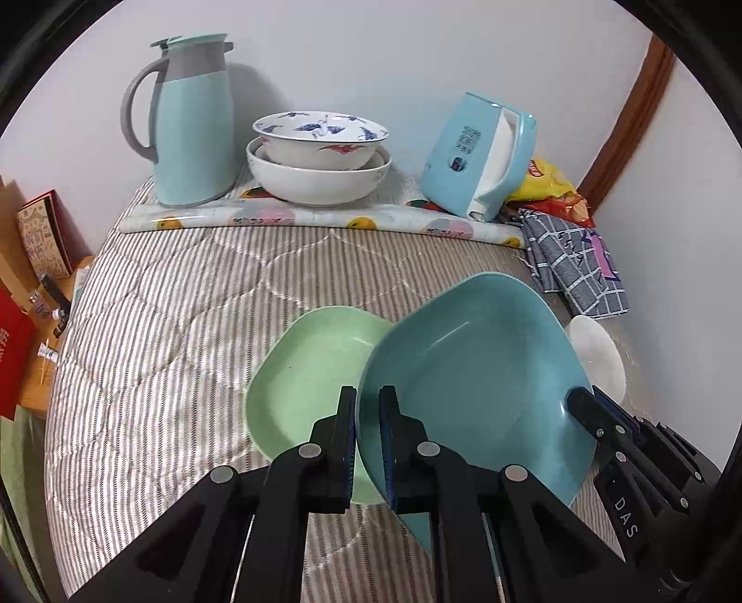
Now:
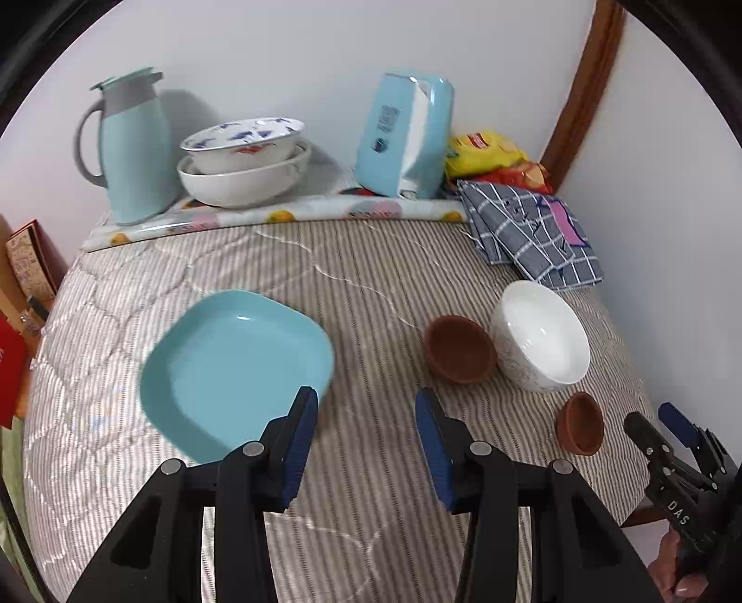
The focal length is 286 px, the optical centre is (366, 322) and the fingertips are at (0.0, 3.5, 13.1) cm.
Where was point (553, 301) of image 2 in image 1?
[599, 332]
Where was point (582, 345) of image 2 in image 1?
[619, 373]
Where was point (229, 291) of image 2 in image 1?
[337, 305]
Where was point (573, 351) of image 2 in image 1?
[612, 379]
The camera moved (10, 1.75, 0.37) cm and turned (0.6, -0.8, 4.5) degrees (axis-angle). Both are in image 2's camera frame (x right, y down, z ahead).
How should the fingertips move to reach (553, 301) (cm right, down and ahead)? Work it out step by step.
In image 1: (599, 332)
Lens distortion: too large to triangulate
Depth ≈ 27.5 cm
Right of the camera ≈ 21.4 cm
Down from the camera ≈ -2.5 cm
From the fingertips = (right, down, depth) - fingertips = (21.4, -2.5, 27.5) - (0.0, 3.5, 13.1) = (21.4, -6.0, 14.4) cm
Between the fingers? no
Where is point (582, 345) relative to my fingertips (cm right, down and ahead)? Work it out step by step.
In image 1: (619, 373)
Lens distortion: too large to triangulate
Depth ≈ 24.6 cm
Right of the camera ≈ 23.6 cm
Down from the camera ≈ 2.5 cm
From the fingertips = (right, down, depth) - fingertips = (23.6, 2.5, 24.6) - (0.0, 3.5, 13.1) = (23.6, -1.0, 11.5) cm
Between the fingers? no
